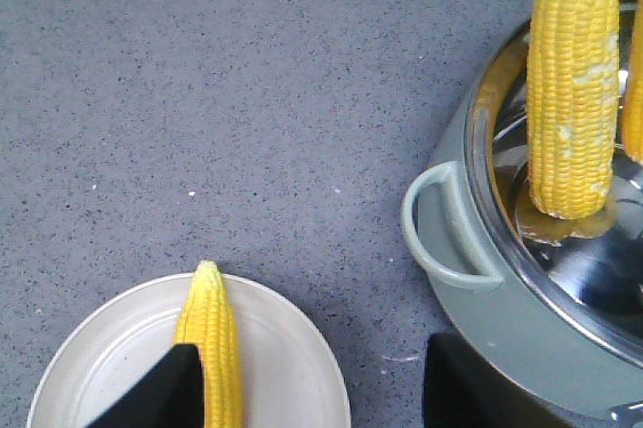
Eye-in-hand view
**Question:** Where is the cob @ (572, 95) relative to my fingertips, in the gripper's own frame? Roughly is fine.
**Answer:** You'd move 14 centimeters to the right, 3 centimeters up and 21 centimeters forward.

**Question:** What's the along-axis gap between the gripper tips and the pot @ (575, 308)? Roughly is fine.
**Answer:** The pot @ (575, 308) is 14 centimeters ahead.

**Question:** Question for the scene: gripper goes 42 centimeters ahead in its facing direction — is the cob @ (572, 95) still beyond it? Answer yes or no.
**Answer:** no

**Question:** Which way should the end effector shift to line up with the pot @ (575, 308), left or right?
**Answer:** The pot @ (575, 308)? right.

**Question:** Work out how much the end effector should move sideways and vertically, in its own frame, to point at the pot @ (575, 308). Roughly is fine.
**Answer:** Aligning the claw with the pot @ (575, 308) in the gripper's own frame takes 13 centimeters to the right and 6 centimeters down.

